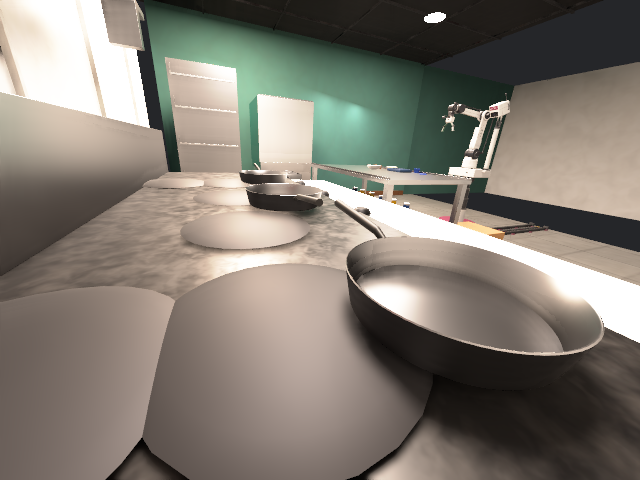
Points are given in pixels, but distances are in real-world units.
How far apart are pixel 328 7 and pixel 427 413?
519.9 centimetres

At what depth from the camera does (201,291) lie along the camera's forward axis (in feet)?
1.236

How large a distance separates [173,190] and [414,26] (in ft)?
16.885

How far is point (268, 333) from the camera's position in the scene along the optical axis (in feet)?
0.942

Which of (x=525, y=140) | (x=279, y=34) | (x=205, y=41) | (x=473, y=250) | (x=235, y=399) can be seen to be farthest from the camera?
(x=525, y=140)

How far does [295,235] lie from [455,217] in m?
2.398

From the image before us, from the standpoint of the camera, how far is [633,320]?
19.13 inches

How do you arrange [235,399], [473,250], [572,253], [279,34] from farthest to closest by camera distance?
[279,34] → [572,253] → [473,250] → [235,399]

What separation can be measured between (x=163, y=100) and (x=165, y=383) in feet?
18.155

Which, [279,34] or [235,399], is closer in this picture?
[235,399]

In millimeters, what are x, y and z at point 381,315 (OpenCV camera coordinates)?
(68, 83, 268)

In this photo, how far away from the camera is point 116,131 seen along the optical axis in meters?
0.969

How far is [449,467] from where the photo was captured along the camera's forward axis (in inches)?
7.59

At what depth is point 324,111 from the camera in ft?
17.842

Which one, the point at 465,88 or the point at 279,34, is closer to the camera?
the point at 279,34

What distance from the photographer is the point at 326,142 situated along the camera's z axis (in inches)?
224.13

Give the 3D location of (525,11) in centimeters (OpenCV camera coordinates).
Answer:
(305.2, -339.3, 362.7)

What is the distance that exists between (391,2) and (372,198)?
378.7 cm

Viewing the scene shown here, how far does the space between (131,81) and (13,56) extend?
186.5cm

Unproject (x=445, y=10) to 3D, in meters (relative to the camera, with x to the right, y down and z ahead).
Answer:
(1.907, -3.487, 3.711)

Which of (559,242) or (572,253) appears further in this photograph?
(559,242)

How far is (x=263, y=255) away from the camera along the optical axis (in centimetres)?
54.9

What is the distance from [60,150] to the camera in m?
0.605
